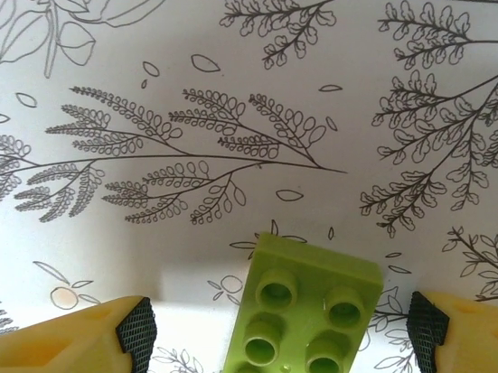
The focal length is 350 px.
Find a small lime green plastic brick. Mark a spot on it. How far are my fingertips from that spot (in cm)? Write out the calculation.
Where the fingertips would meet: at (281, 310), depth ≈ 9.3 cm
Small lime green plastic brick: at (309, 297), depth ≈ 8.3 cm
Forward = object depth − fingertip depth = 8.3 − 9.3 = -1.0 cm
Right of the fingertips ≈ 0.6 cm
Down from the fingertips ≈ -0.7 cm
Total distance = √(forward² + right² + down²) = √((-1.0)² + 0.6² + (-0.7)²) = 1.4 cm
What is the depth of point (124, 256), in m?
0.098
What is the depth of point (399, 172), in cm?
8.3
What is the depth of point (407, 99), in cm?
7.9
